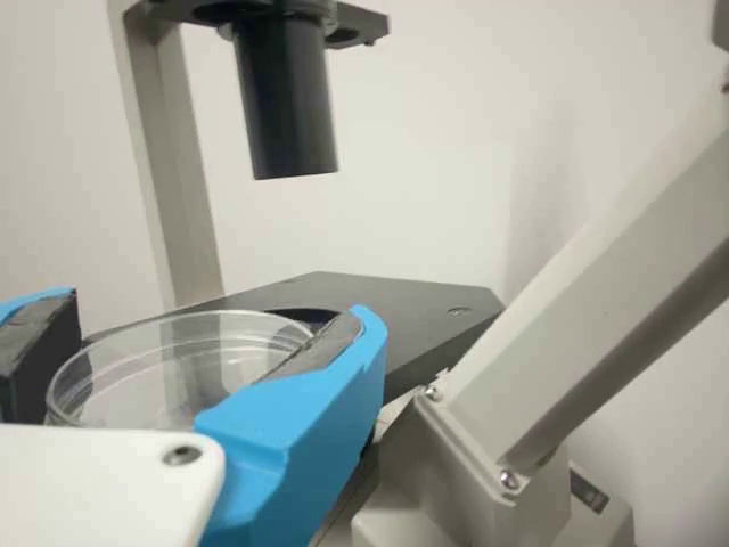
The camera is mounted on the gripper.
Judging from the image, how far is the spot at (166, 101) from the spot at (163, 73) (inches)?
Around 0.7 inches
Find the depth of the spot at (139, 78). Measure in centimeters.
Around 32.2 centimeters
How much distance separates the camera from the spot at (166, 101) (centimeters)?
Around 33.6 centimeters
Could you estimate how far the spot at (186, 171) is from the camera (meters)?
Around 0.353 meters
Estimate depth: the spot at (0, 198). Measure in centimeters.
Around 96.0 centimeters
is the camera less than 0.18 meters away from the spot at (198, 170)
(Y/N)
N
